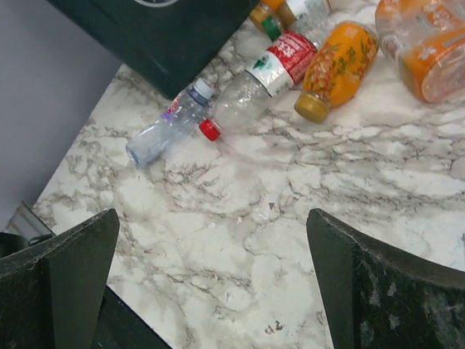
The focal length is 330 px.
To pass between the red cap near [210, 129] and the small orange bottle near [337, 69] without going around either, which side of the red cap near [210, 129] should the fingers skim past, left or right?
[1] right
[2] left
[1] right
Does a rightward nudge carry the small orange bottle near [337, 69] away from the centre or toward the centre of the image?
[1] away from the centre
[2] toward the centre
[1] away from the centre
Which of the small orange bottle near [337, 69] or the red cap near [210, 129] leaves more empty space between itself and the top of the image?
[1] the small orange bottle
[2] the red cap
[2] the red cap
